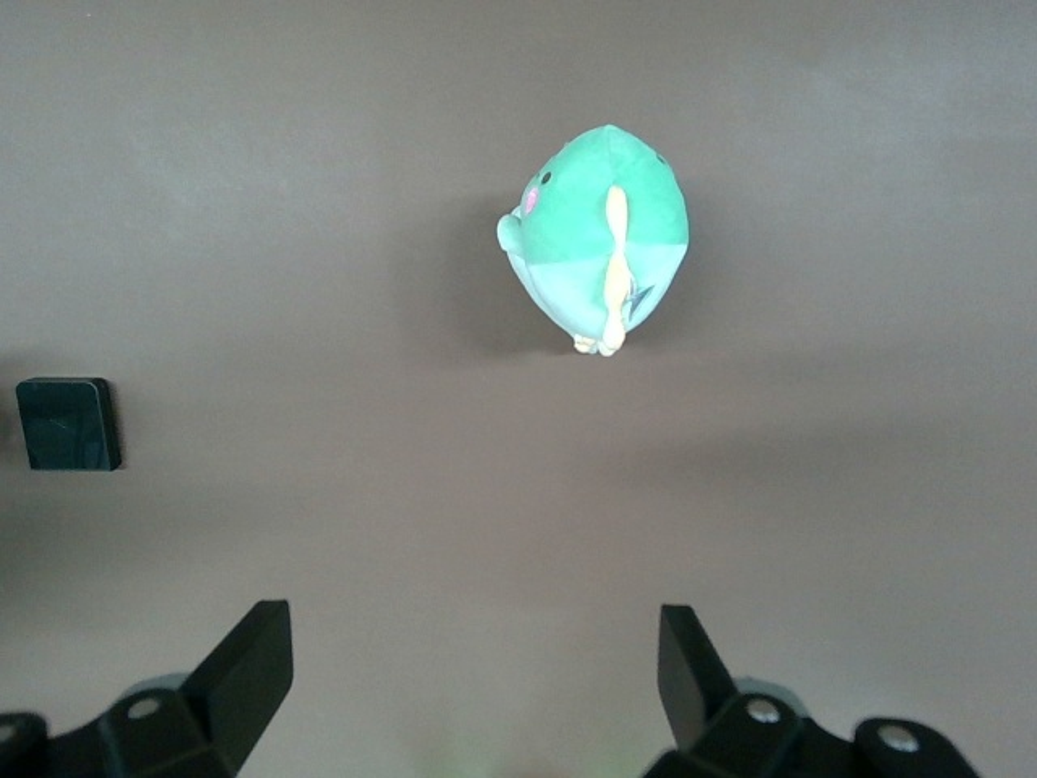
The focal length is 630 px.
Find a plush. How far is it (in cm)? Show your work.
Pixel: (595, 235)
Opposite edges: (538, 171), (662, 295)
Span in pixels = √((662 - 538)² + (295 - 171)²) = 175 px
Actual span ≈ 10.5 cm
Distance = focal length × actual span / span in pixels = 630 × 10.5 / 175 = 37.8 cm
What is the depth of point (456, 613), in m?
0.613
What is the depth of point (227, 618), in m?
0.612
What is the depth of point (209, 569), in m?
0.599
